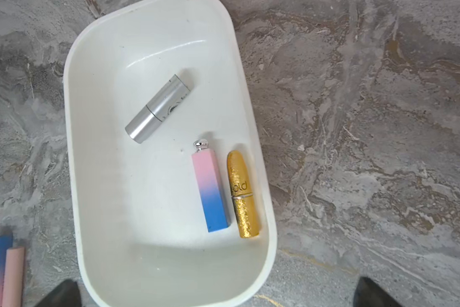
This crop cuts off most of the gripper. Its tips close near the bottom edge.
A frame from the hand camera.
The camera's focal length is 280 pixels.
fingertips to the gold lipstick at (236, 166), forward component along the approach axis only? Something like 158mm.
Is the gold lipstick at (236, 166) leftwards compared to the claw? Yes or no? No
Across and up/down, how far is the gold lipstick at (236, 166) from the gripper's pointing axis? It's 12mm to the right and 52mm down in the gripper's frame.
